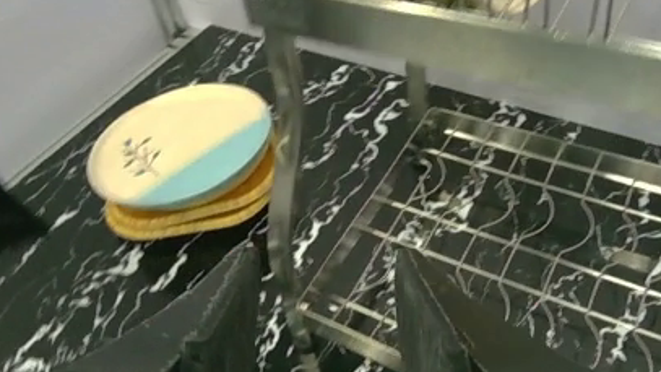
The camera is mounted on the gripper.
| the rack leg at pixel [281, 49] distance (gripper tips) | 28.3 centimeters |
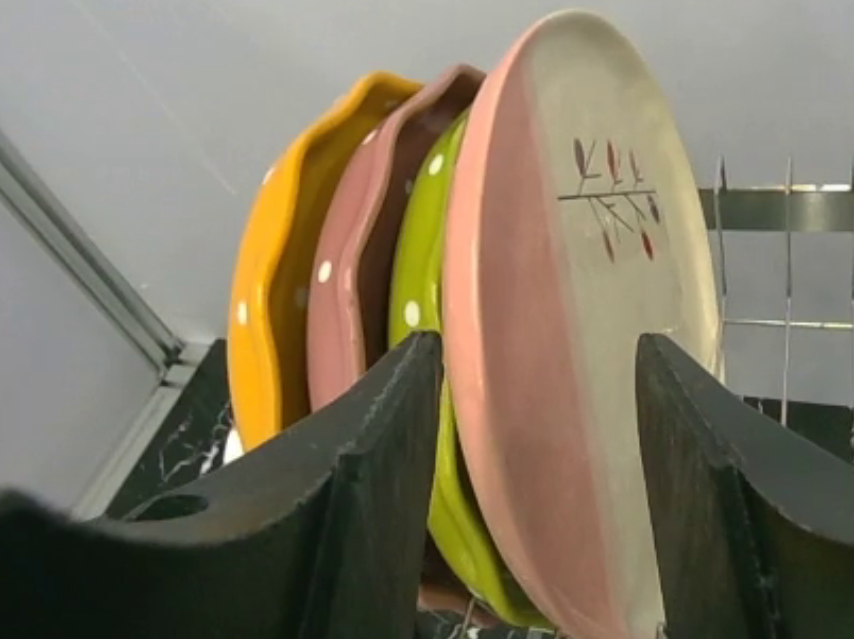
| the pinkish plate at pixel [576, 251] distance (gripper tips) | 10.9 centimeters |
